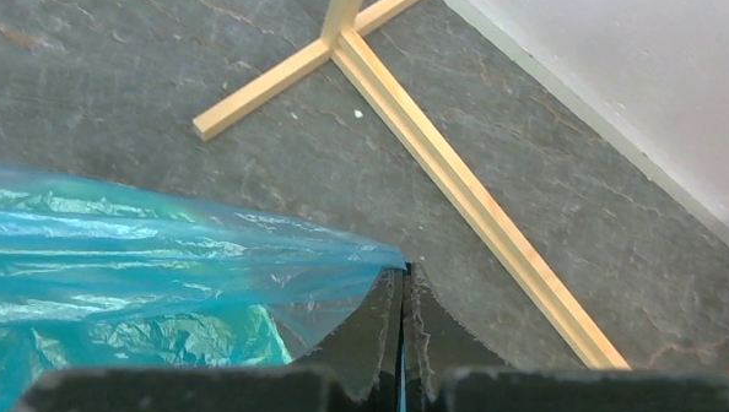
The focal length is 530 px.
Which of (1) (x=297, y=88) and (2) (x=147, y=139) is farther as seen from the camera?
(1) (x=297, y=88)

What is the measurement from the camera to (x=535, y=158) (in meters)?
0.497

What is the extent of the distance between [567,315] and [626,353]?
9.9 centimetres

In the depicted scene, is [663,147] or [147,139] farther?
[663,147]

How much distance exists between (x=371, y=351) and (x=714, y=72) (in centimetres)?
47.3

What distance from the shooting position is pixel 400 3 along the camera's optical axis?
474 millimetres

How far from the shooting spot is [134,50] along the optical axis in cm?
43.2

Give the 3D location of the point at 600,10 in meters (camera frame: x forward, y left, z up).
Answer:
(0.448, -0.207, 0.171)

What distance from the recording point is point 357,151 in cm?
45.8

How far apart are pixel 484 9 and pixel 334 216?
255 millimetres

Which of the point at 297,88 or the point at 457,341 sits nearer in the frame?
the point at 457,341

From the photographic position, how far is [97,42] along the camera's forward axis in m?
0.427

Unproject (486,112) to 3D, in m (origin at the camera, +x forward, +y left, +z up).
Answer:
(0.495, -0.116, 0.089)

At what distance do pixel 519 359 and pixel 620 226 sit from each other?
0.566 feet

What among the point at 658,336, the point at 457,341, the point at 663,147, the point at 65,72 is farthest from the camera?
the point at 663,147

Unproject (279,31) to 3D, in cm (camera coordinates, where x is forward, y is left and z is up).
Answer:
(46.3, 7.1, 15.0)

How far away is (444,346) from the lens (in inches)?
3.32

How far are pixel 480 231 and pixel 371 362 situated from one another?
391 millimetres

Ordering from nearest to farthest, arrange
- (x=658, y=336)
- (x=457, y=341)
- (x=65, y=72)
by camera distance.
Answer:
(x=457, y=341), (x=65, y=72), (x=658, y=336)

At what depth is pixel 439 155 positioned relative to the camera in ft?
1.407

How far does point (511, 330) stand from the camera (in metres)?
0.456

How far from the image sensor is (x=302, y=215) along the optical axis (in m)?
0.435

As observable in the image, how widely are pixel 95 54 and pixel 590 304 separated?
47.0 centimetres
